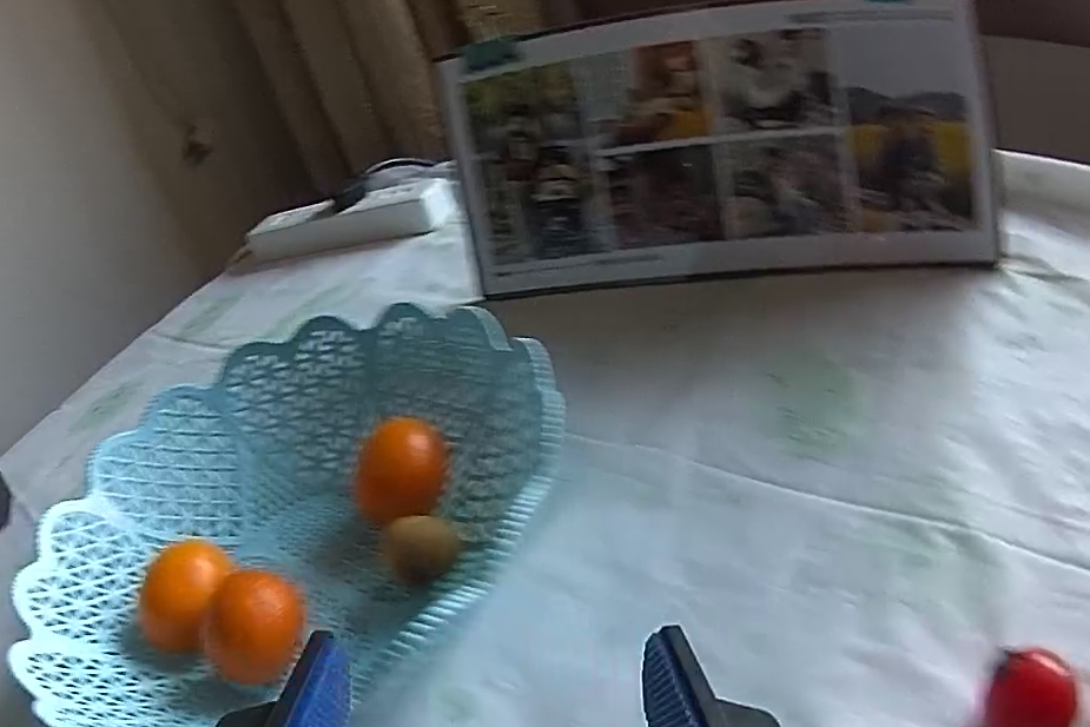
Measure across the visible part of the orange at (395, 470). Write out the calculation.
Physical size ≈ 3.4 cm
Opposite edges: (357, 464), (446, 480)
Size in the image = √((446 - 357)² + (480 - 464)²) = 90 px
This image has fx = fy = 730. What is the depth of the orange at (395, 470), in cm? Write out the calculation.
Depth = focal length × physical size / size in the image = 730 × 3.4 / 90 = 27.6 cm
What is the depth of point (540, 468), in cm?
21.1
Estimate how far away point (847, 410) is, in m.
0.258
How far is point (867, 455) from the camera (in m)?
0.237
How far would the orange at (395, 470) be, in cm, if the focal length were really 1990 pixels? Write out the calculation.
Depth = focal length × physical size / size in the image = 1990 × 3.4 / 90 = 75.2 cm
